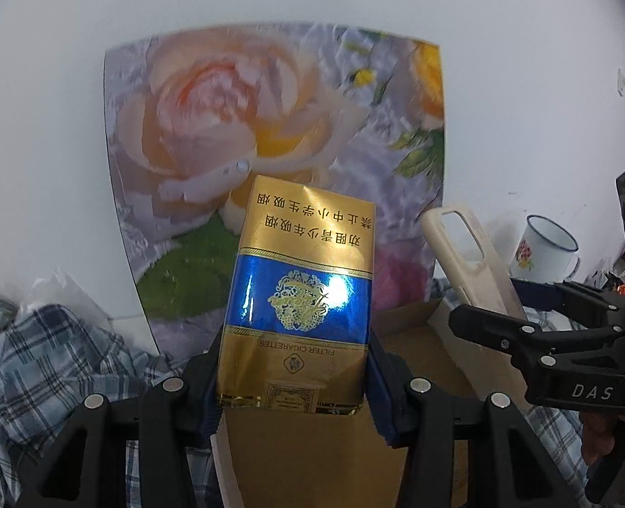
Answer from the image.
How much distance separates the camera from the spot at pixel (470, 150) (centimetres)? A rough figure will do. 31 cm
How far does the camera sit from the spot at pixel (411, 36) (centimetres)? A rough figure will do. 21 cm
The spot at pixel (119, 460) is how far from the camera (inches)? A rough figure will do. 2 in
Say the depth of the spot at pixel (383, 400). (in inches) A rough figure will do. 3 in
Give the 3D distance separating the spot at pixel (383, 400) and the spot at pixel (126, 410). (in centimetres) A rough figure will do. 8 cm
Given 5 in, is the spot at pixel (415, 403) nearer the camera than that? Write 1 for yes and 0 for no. 1
